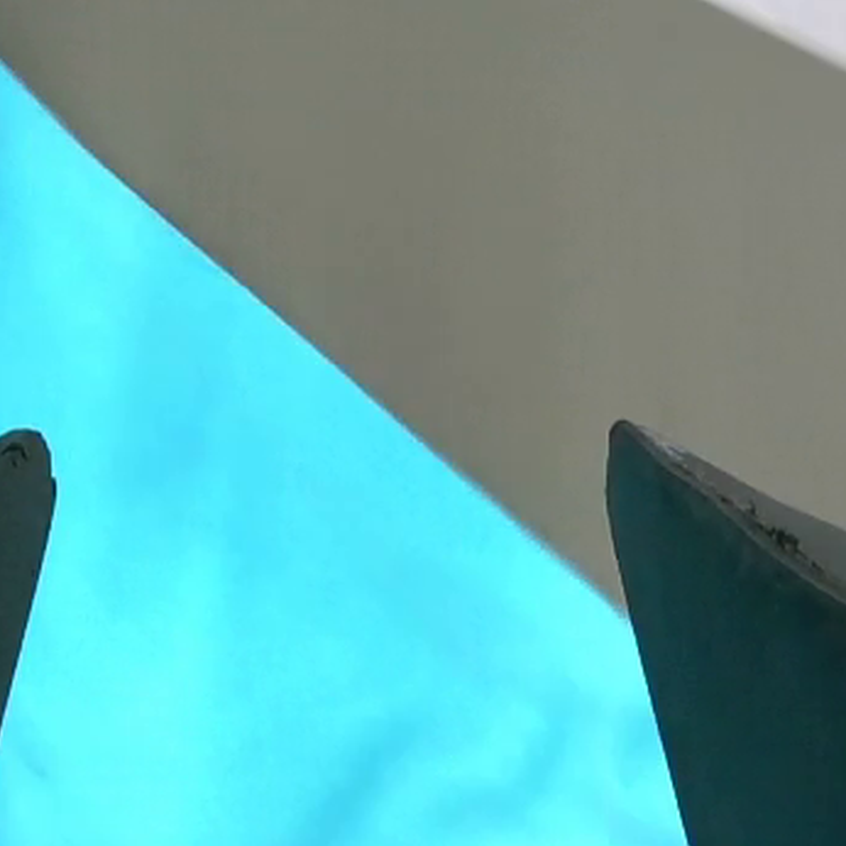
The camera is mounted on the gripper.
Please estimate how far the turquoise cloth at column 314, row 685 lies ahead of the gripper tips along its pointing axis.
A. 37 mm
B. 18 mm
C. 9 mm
A. 37 mm
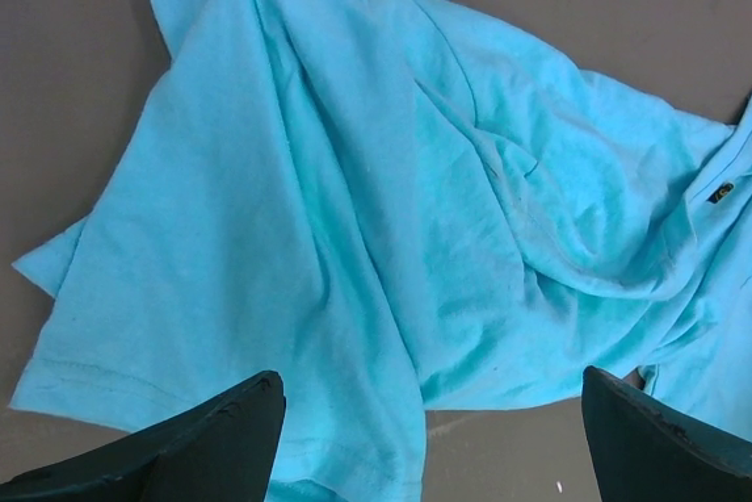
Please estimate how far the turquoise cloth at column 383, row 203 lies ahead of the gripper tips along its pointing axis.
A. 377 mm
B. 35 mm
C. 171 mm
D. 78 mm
D. 78 mm
